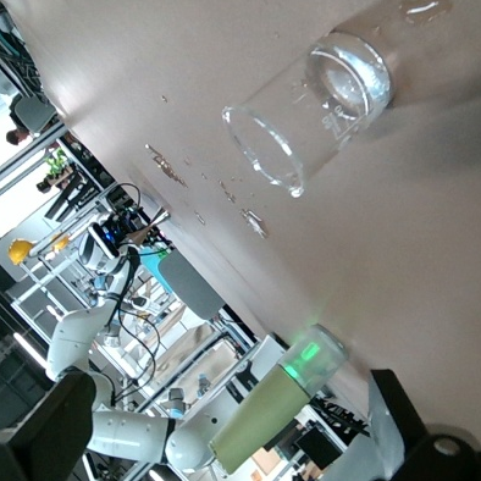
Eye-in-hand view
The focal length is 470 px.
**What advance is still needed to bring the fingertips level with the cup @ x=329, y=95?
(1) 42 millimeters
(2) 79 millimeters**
(1) 42 millimeters

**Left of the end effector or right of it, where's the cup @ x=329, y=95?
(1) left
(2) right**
(2) right

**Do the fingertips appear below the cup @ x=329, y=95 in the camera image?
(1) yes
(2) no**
(1) yes

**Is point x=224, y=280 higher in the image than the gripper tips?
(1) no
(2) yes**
(2) yes

